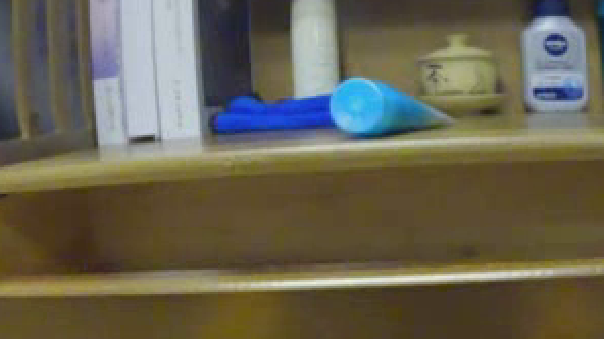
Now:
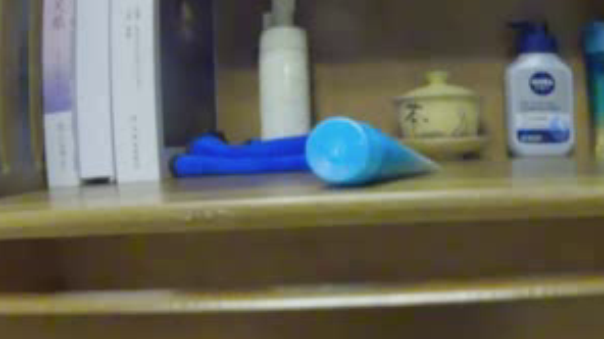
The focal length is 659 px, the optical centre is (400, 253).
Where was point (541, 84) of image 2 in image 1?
[555, 46]
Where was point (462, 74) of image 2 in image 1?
[480, 36]
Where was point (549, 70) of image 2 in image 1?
[563, 32]
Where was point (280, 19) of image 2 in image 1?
out of view
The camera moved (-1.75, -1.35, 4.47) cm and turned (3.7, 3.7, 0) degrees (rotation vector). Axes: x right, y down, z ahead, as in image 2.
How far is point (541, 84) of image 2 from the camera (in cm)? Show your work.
In image 1: (555, 46)
Lens distortion: too large to triangulate
Depth by eye ≈ 55.3 cm
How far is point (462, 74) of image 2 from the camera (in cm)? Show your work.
In image 1: (480, 36)
Lens distortion: too large to triangulate
Depth by eye ≈ 58.5 cm
